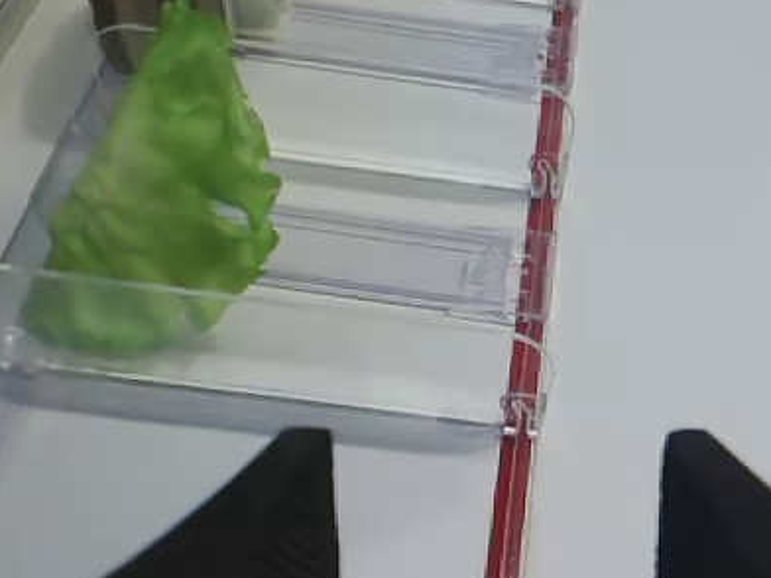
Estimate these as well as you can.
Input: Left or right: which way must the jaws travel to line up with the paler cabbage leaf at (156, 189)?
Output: From what I can see, left.
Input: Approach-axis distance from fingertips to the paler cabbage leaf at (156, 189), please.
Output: Approximately 17.9 cm.
